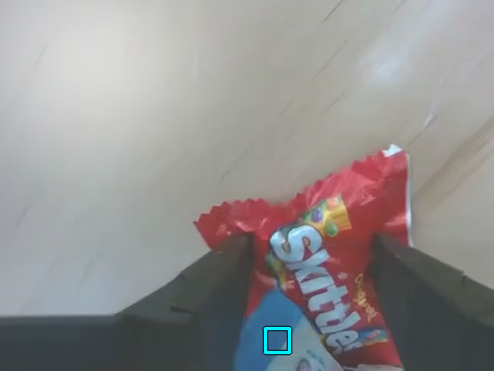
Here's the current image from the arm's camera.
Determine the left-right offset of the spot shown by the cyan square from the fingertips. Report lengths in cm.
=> 1.1 cm to the left
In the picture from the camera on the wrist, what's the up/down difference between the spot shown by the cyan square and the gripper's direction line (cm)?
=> 1.8 cm down
